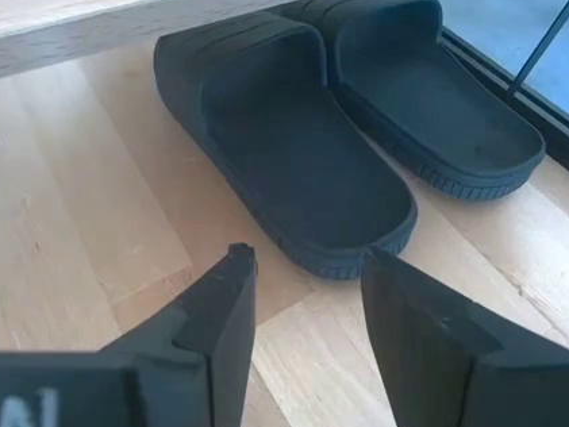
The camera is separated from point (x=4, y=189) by 25.6 cm.
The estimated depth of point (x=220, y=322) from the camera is 7.2 cm.
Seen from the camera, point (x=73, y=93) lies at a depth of 30.6 cm.
